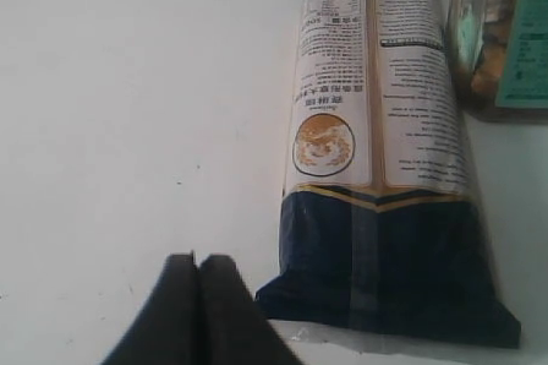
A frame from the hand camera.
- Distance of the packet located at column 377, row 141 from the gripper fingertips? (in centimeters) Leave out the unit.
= 18.6
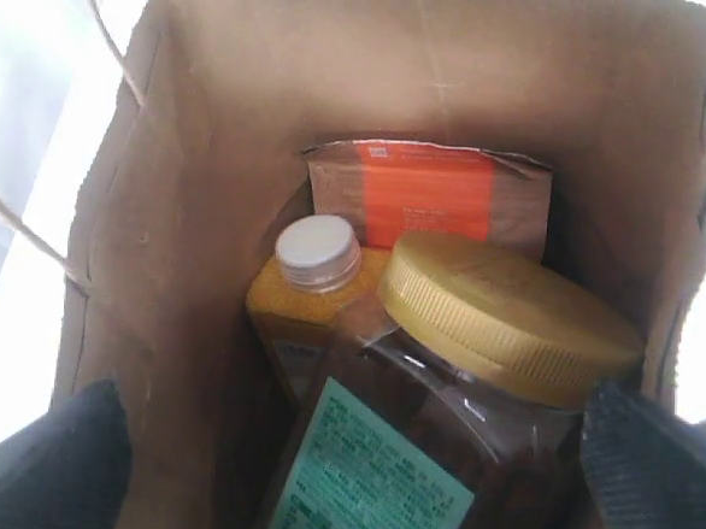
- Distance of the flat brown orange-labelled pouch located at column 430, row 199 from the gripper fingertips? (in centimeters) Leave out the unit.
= 20.7
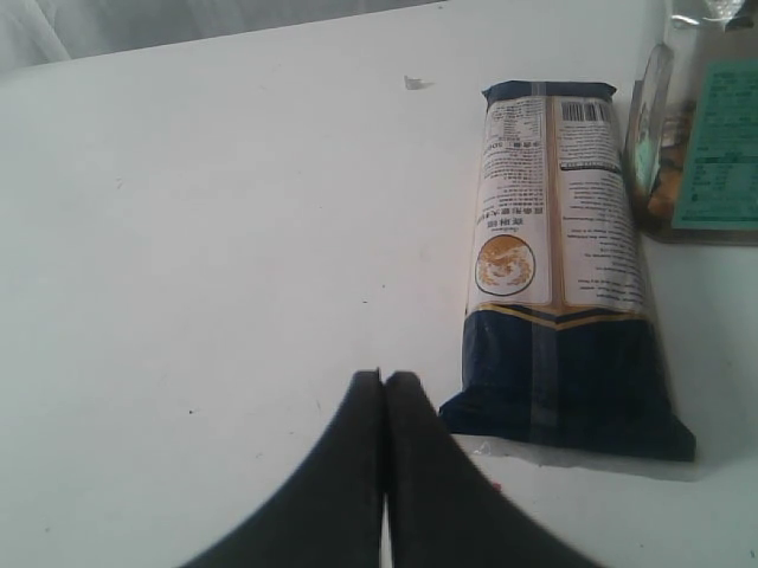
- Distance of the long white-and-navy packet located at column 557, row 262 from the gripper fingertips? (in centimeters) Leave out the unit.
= 18.6
